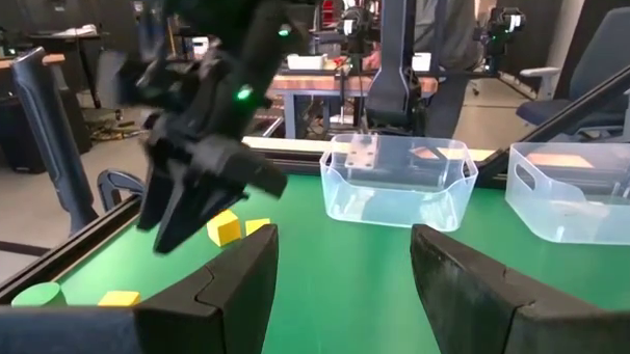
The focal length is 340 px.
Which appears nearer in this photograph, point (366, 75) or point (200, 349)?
point (200, 349)

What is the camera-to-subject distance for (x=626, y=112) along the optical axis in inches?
70.68

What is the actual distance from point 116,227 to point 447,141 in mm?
476

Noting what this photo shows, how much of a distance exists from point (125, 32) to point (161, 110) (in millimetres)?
4563

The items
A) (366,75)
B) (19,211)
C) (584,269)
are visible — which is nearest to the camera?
(584,269)

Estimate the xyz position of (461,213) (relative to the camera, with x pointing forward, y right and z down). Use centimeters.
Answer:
(41.1, 17.9, 4.5)

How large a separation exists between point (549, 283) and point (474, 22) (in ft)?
5.004

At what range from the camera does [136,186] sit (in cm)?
49.9

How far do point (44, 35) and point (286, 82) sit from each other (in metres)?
3.020

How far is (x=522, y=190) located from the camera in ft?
1.441

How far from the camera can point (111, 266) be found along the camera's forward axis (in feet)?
1.243

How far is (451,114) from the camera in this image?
187.2 cm

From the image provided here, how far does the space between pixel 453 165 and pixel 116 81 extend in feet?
1.429

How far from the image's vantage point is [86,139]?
3.161 meters

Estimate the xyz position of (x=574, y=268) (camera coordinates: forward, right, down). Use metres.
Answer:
(0.357, 0.280, 0.099)

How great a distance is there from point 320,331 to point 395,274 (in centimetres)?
10.8

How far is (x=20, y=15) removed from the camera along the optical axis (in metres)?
3.041

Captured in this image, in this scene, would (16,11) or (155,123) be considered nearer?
(155,123)

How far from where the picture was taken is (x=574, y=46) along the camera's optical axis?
309.6 cm

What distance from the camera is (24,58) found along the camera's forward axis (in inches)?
53.72

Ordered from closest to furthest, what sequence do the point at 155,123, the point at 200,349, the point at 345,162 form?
the point at 200,349 → the point at 155,123 → the point at 345,162

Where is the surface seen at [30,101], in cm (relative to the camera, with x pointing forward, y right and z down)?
(142.4, -120.4, -32.1)

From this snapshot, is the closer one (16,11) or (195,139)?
(195,139)
